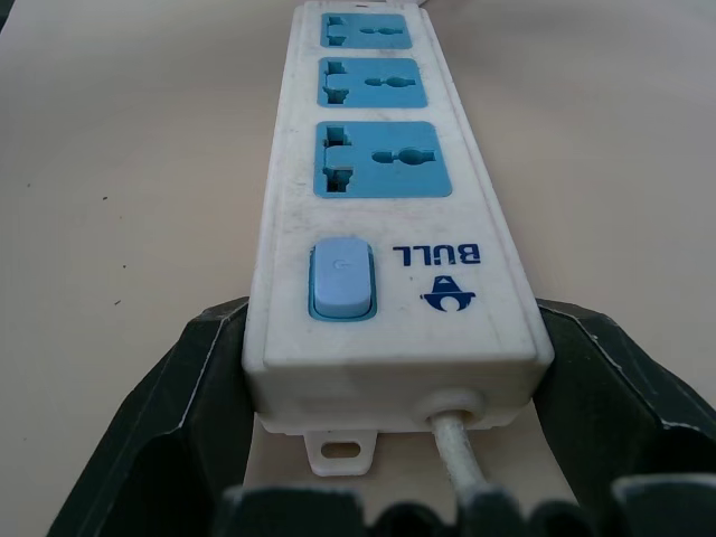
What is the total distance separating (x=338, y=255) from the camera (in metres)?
0.083

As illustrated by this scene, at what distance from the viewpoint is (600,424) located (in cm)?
6.6

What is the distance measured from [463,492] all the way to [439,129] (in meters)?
0.087

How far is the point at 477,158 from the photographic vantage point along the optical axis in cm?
11.0

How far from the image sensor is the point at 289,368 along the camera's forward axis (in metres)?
0.072

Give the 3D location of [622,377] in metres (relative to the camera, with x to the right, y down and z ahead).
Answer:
(0.039, 0.016, 0.063)

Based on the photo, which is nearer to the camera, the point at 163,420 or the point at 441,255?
the point at 163,420

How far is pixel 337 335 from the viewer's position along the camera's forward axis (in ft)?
0.248

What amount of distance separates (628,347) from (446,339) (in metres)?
0.028

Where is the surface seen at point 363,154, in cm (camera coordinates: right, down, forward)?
(0.3, -2.8, 10.8)

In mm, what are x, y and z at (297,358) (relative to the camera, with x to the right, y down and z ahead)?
(-9, 15, 72)

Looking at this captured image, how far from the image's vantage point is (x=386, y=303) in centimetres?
8.0

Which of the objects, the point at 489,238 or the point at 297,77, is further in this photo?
the point at 297,77

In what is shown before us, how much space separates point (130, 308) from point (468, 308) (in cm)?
10.0

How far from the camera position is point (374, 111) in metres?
0.122

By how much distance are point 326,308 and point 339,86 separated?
0.267 ft

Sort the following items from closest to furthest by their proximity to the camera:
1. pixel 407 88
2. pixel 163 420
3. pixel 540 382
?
1. pixel 163 420
2. pixel 540 382
3. pixel 407 88

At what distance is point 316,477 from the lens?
0.099m

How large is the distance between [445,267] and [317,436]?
4.4 centimetres

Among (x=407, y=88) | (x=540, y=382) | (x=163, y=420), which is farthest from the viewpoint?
(x=407, y=88)

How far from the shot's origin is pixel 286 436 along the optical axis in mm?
104

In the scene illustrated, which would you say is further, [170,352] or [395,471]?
[395,471]
